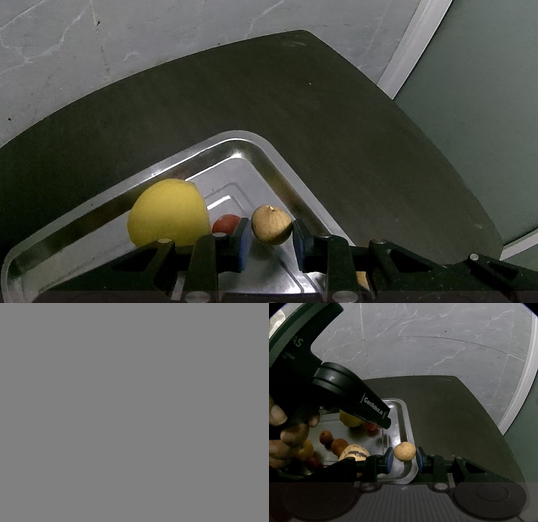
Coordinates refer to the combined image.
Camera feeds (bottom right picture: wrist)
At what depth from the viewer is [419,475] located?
7.83 inches

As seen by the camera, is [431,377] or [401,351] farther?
[431,377]

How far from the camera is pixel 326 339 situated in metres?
0.288

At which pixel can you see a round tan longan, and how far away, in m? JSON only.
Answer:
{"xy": [404, 451], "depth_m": 0.127}

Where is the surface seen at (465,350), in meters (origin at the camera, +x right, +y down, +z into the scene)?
(0.208, -0.241, 0.359)

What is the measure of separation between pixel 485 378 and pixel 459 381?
0.514ft

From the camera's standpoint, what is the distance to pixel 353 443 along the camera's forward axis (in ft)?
0.792

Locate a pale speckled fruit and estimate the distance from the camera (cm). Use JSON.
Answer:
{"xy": [354, 452], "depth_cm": 15.8}

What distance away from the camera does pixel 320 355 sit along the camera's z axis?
0.323 metres

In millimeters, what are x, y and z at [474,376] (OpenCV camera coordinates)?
(276, -171, 432)

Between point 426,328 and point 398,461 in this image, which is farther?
point 426,328

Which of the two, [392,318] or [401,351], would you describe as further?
[401,351]

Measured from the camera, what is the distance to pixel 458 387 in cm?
37.6

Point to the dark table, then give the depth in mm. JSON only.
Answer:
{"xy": [454, 421], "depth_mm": 280}

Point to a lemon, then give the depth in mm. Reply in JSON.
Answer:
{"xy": [349, 420], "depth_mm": 220}

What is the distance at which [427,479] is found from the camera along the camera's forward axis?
0.193m

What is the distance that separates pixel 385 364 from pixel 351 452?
1.069ft

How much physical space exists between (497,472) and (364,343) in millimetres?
493

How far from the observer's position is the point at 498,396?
50.8 centimetres

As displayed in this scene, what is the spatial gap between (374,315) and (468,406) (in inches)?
15.21

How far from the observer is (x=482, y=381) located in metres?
0.449
